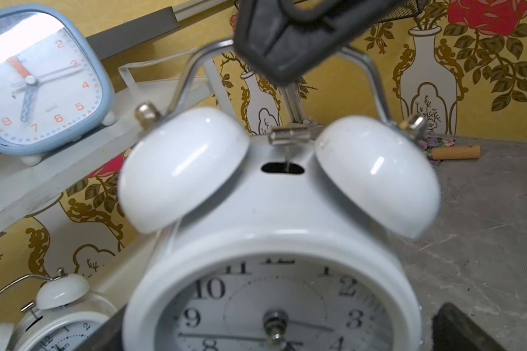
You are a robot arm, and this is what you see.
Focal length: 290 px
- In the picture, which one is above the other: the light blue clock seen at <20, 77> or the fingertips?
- The light blue clock seen at <20, 77>
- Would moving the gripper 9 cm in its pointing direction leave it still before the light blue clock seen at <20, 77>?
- Yes
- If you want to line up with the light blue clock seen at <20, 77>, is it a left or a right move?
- Left
